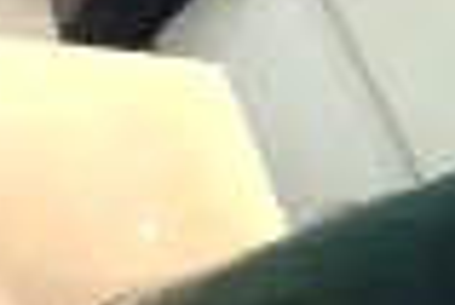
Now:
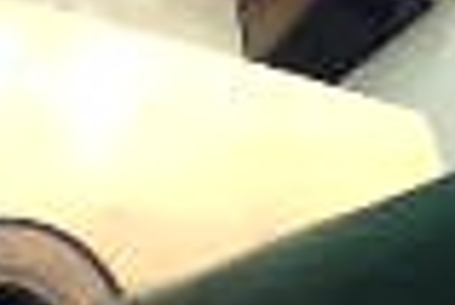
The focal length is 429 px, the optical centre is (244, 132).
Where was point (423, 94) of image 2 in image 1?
[238, 40]
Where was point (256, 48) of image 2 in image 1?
[64, 14]
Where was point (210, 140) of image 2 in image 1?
out of view
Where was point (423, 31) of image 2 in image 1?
out of view
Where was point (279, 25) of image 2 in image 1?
out of view
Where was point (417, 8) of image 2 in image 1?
out of view
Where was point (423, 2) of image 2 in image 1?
out of view
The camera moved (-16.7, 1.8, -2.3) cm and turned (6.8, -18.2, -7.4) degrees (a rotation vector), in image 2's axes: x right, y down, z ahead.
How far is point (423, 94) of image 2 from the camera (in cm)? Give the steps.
In image 1: (238, 40)
Lens distortion: too large to triangulate
Depth by eye ≈ 153.8 cm
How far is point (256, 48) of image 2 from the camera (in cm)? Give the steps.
In image 1: (64, 14)
Lens distortion: too large to triangulate
Depth by eye ≈ 179.1 cm
